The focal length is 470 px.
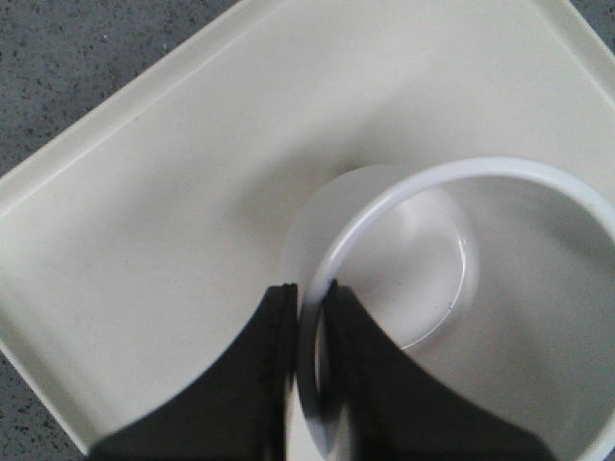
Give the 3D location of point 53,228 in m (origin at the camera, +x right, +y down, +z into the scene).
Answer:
(-0.116, 0.009, 0.217)

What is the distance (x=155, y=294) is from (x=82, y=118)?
8.5 centimetres

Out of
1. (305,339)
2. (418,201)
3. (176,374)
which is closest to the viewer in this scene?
(305,339)

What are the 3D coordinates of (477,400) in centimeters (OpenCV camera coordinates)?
(6.1, 6.9, 17.1)

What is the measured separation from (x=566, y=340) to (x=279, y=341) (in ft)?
0.367

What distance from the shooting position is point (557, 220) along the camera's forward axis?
0.141 m

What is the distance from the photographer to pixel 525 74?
238 mm

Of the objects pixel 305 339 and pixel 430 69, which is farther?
pixel 430 69

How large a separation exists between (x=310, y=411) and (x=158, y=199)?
0.140m

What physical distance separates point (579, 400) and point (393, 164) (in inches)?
4.87

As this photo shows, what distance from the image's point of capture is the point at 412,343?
0.656 feet

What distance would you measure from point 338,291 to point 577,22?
0.209m

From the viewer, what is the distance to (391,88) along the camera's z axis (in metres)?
0.233

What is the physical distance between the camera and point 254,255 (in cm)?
22.4

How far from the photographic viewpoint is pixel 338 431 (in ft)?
0.293

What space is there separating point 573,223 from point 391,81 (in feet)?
0.406

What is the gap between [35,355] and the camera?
8.19 inches

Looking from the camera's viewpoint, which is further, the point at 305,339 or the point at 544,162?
the point at 544,162

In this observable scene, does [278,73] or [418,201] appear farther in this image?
[278,73]

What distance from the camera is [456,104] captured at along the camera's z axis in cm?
23.5

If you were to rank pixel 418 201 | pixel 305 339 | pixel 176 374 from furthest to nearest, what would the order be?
pixel 176 374 > pixel 418 201 > pixel 305 339

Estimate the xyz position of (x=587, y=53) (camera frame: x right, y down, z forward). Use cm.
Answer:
(14.0, -7.8, 23.7)

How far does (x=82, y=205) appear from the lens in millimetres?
219
